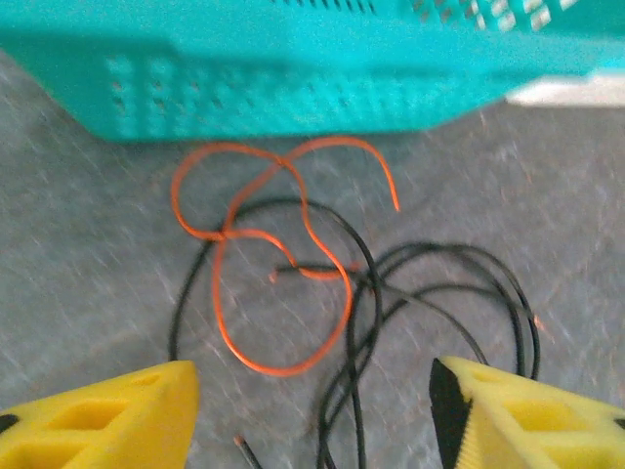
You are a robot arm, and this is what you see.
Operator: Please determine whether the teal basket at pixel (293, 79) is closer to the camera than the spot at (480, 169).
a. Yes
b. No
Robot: a
